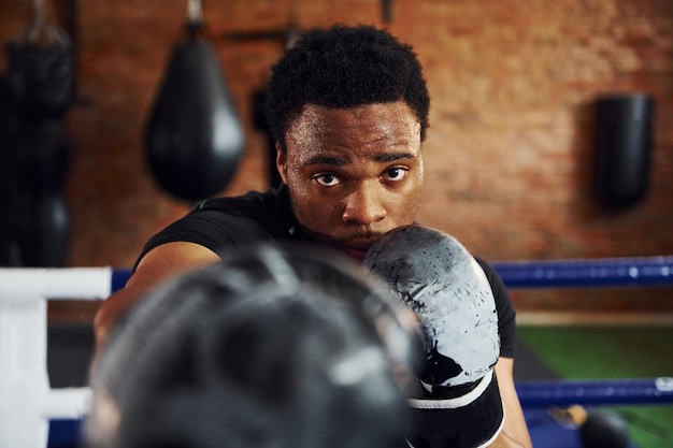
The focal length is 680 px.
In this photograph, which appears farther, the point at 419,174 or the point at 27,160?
the point at 27,160

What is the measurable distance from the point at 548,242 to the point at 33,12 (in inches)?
159

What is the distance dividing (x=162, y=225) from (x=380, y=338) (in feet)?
14.9

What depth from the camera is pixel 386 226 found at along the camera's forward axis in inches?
41.0

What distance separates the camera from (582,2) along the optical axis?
504 cm

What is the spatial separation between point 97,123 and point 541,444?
3.66 m

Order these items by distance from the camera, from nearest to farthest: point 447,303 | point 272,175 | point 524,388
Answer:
point 447,303
point 524,388
point 272,175

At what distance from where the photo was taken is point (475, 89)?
16.4 ft

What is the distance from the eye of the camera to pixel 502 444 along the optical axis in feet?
3.28

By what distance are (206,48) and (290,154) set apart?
8.97 ft

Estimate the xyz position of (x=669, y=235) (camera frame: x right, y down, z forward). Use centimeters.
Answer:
(257, 9, 521)

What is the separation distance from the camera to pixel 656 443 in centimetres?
286

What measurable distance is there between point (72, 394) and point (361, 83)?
1.11 meters

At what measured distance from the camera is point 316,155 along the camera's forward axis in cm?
102

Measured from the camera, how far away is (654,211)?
5.18m

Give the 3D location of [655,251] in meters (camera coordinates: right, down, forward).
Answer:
(2.46, 0.22, 5.21)

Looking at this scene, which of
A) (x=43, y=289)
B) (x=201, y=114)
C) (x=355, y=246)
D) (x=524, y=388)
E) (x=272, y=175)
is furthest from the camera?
(x=201, y=114)

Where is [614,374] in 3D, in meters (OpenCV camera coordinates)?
(1.54, 0.84, 3.75)

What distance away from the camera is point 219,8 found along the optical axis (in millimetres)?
4828

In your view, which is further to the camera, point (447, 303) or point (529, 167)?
point (529, 167)

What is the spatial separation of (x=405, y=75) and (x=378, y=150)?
0.50 feet

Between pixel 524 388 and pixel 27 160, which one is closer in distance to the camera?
pixel 524 388

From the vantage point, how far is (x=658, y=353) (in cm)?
420
